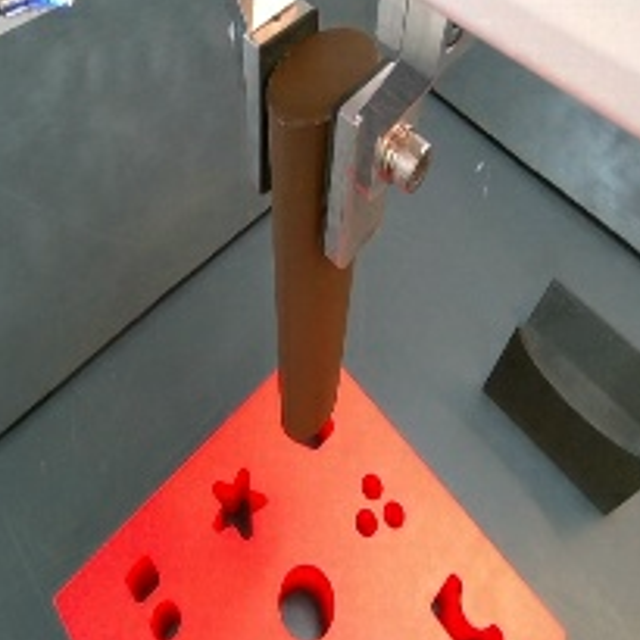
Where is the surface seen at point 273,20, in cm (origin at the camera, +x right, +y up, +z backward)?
(-1.3, 6.1, -13.0)

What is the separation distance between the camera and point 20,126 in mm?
367

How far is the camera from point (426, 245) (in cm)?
52.6

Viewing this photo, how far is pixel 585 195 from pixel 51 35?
555 mm

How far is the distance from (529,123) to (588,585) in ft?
1.255

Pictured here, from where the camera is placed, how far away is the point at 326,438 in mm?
387

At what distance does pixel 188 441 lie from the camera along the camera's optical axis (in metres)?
0.402

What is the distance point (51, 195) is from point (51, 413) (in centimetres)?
13.8

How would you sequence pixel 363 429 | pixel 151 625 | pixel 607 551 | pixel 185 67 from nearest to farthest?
pixel 151 625 → pixel 363 429 → pixel 607 551 → pixel 185 67

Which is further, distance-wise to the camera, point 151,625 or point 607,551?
point 607,551

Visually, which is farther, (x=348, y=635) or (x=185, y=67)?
(x=185, y=67)

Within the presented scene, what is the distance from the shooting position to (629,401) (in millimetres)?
447

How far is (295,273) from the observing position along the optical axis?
160 millimetres

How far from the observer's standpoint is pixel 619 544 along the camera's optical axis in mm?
405

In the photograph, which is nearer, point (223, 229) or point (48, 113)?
point (48, 113)

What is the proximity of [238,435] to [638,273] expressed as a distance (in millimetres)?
445

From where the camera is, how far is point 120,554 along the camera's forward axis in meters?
0.310

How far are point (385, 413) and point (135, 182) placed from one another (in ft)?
0.887

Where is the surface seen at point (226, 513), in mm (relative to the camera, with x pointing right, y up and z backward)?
(-70, -107, -361)

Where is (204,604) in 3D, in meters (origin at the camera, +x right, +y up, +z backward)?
(-0.072, -0.133, -0.304)

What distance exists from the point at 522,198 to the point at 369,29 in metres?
0.231

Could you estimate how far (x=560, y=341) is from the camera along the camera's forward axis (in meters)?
0.471

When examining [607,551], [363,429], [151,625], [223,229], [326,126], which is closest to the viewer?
[326,126]
